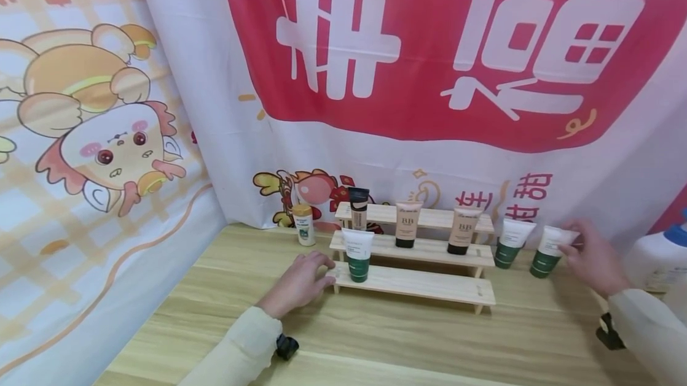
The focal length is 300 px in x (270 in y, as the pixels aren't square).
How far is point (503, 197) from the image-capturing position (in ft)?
1.911

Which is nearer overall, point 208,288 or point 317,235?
point 208,288

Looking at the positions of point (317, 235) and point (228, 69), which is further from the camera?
point (317, 235)

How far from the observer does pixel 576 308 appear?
1.726 ft

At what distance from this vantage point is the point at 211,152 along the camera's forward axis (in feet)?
2.093

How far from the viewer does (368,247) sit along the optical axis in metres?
0.491

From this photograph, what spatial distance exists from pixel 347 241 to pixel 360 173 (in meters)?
0.182

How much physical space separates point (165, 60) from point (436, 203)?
0.590 meters

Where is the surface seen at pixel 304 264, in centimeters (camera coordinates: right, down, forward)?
(-6.6, 13.4, 50.9)

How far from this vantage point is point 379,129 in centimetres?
52.9

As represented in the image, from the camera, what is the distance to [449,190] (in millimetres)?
593

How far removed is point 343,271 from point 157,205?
376 mm

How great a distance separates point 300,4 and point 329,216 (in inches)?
18.17

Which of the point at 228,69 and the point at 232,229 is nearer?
the point at 228,69

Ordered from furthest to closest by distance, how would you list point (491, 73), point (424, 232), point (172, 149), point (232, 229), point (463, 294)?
point (232, 229), point (424, 232), point (172, 149), point (463, 294), point (491, 73)

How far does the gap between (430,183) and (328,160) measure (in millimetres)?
215

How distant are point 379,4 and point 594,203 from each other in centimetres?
55.2

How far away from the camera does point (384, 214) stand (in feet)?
2.080

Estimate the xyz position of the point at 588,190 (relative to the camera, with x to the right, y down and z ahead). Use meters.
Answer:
(0.458, -0.004, 0.540)

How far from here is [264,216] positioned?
2.420 feet

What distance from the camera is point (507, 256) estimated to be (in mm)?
592

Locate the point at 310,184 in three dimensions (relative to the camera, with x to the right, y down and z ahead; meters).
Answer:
(-0.072, -0.021, 0.645)

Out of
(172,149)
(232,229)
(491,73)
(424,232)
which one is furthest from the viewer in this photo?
(232,229)
